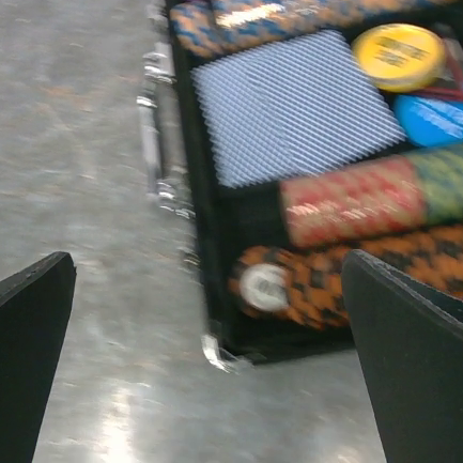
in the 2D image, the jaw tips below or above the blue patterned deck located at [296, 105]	below
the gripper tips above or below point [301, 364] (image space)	above
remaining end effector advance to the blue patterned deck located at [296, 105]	146 mm
